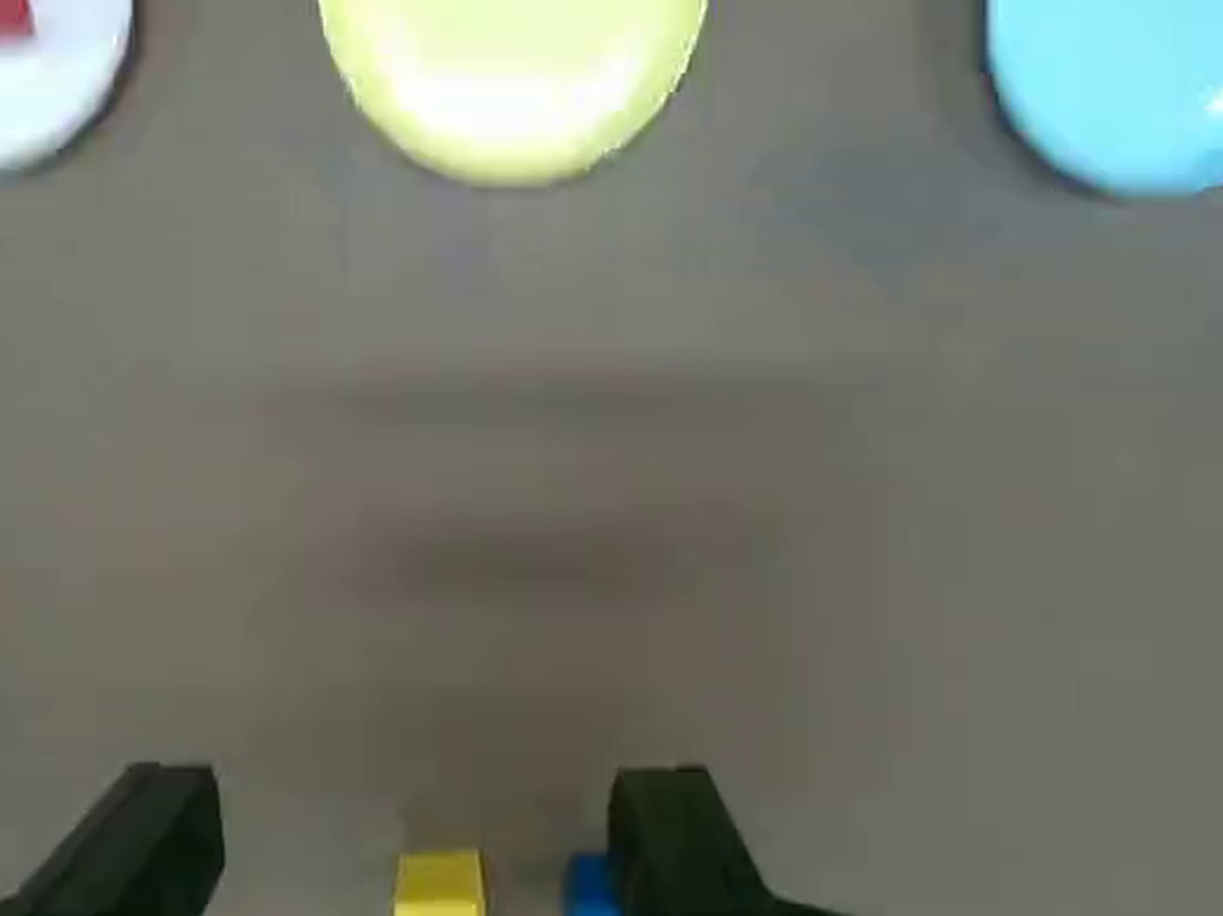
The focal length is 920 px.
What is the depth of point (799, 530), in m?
0.51
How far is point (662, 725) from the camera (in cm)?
54.4
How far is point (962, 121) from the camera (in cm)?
44.8
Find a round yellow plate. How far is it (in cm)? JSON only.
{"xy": [511, 50], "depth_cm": 43.9}
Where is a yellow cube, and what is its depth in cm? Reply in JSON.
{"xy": [437, 895], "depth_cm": 53.0}
